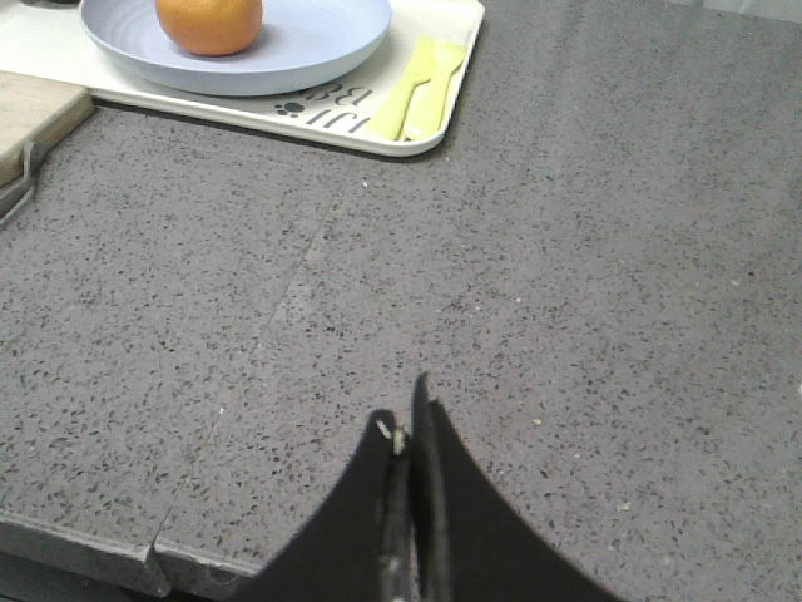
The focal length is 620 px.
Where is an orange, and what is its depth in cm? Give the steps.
Pixel: (213, 28)
Edges: (163, 28), (260, 28)
Apparent span = 260 - 163 = 97 px
Actual span ≈ 6.6 cm
Depth = focal length × actual span / apparent span = 620 × 6.6 / 97 = 42.2 cm
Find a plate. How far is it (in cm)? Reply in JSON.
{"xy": [310, 43], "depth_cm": 50.0}
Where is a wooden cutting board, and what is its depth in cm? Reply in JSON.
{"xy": [40, 109], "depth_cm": 37.1}
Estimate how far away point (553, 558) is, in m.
0.068
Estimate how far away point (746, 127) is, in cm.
45.9
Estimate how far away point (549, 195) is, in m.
0.379
